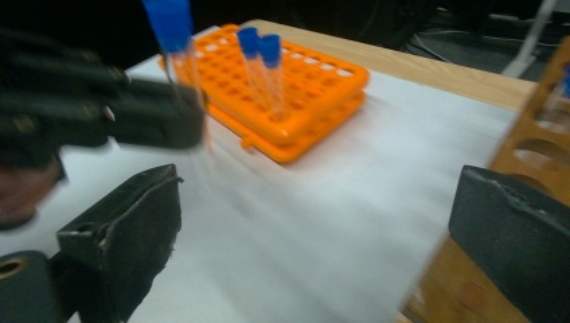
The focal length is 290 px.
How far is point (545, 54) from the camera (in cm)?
138.8
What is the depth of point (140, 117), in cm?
12.9
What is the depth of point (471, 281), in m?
0.105
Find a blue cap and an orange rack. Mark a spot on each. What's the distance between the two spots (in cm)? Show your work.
Blue cap: pixel (168, 16), depth ~ 10.7 cm
Orange rack: pixel (326, 82), depth ~ 28.6 cm
Difference in the image plane ~ 8.6 cm
Depth difference = 28.6 - 10.7 = 17.9 cm
Distance = sqrt(difference in the image plane**2 + depth difference**2) = sqrt(8.6**2 + 17.9**2) = 19.9 cm
